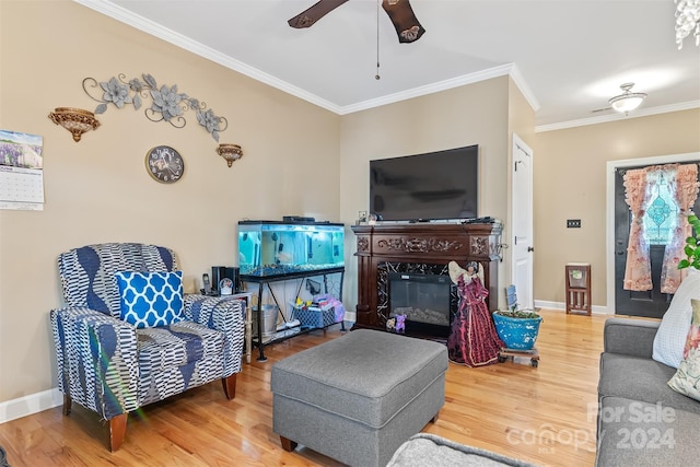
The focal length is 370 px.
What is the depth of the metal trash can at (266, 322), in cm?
334.2
